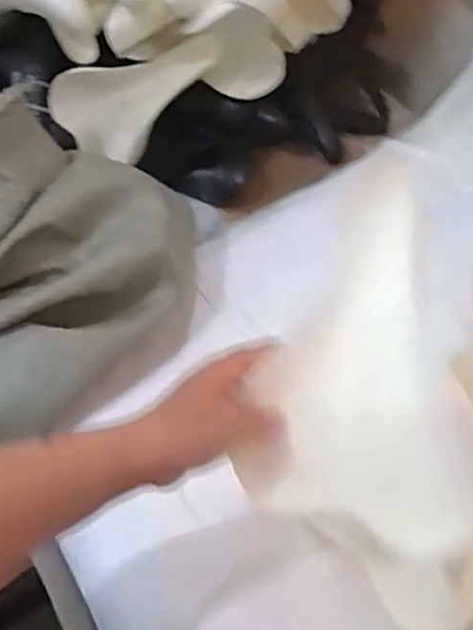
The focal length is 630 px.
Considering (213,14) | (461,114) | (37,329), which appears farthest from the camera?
(461,114)

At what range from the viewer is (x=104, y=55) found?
2.981 ft

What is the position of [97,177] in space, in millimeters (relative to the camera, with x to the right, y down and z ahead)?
(-160, -159, 697)

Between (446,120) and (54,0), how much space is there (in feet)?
2.013

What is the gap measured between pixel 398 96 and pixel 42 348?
82.7 cm

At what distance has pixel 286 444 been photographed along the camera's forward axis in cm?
46.9

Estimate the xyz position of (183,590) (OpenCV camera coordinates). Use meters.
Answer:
(-0.046, 0.220, 0.555)

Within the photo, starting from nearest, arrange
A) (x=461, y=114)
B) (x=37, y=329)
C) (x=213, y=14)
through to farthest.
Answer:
(x=37, y=329) → (x=213, y=14) → (x=461, y=114)

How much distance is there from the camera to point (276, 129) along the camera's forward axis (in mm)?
987

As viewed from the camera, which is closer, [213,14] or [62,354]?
[62,354]

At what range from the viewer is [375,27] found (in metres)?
1.074

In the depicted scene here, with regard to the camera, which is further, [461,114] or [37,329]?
[461,114]

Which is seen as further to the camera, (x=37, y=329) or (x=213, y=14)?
(x=213, y=14)

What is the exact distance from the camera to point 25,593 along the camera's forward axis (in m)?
1.212

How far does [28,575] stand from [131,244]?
0.824 metres

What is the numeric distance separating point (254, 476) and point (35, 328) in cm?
28.8

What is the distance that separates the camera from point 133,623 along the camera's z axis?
0.550 meters

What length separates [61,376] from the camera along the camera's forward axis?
25.77 inches

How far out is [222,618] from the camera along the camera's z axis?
54.8 centimetres

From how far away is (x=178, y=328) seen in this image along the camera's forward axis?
66.7 cm

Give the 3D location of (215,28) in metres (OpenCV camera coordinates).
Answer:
(-0.030, -0.399, 0.830)

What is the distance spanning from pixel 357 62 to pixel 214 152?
0.348m

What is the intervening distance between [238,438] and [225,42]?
0.626m
